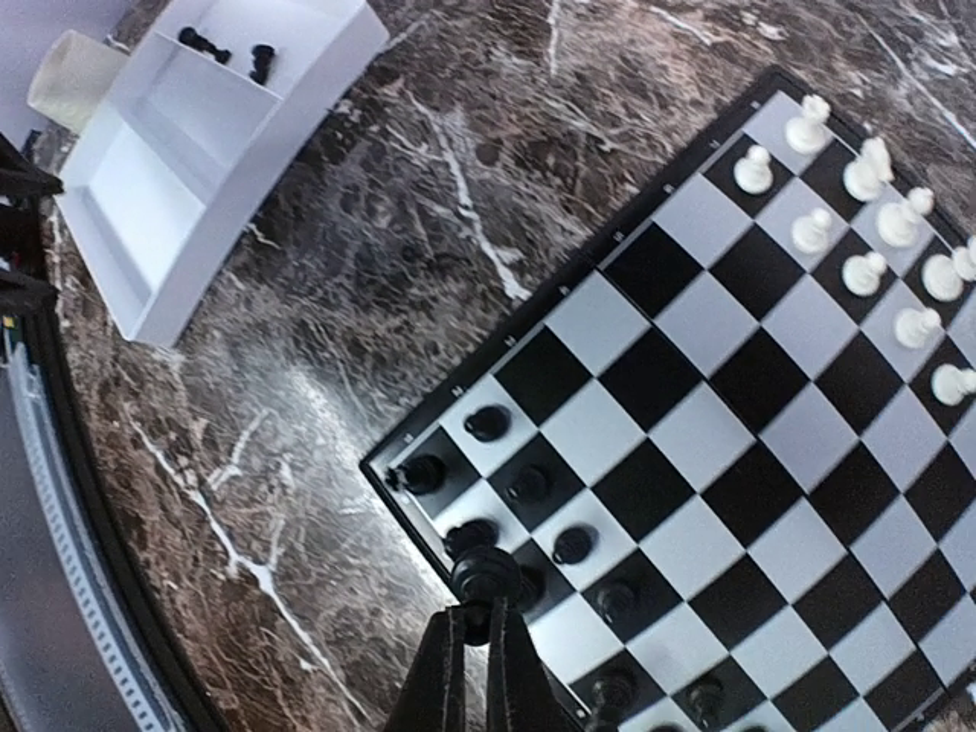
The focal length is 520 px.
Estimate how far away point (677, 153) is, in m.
0.208
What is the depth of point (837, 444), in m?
0.171
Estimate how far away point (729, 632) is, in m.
0.176
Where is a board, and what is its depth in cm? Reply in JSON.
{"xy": [723, 412], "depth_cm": 18.9}
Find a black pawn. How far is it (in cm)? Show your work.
Location: (485, 426)
Endpoints: (471, 435), (507, 411)
Span in pixels = √((507 − 471)² + (435 − 411)²) = 43 px
True span ≈ 1.9 cm
Distance from the camera = focal length × true span ÷ span in pixels = 520 × 1.9 ÷ 43 = 23.0 cm
